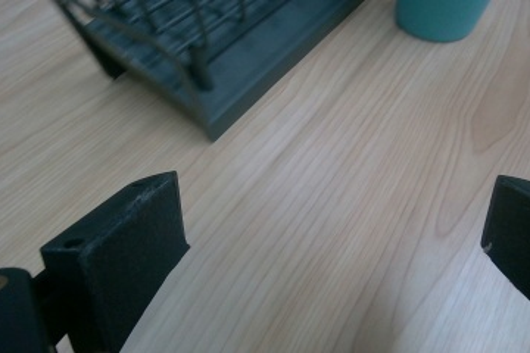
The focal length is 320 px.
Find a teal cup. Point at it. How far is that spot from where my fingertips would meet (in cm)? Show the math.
Where the fingertips would meet: pixel (330, 197), depth ≈ 11.4 cm
Teal cup: pixel (436, 19), depth ≈ 21.4 cm
Forward = object depth − fingertip depth = 21.4 − 11.4 = 10.0 cm
Right of the fingertips ≈ 8.0 cm
Down from the fingertips ≈ -11.4 cm
Distance = √(forward² + right² + down²) = √(10.0² + 8.0² + (-11.4)²) = 17.1 cm
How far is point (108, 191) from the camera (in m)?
0.165
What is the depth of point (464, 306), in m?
0.135
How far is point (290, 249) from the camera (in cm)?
14.9
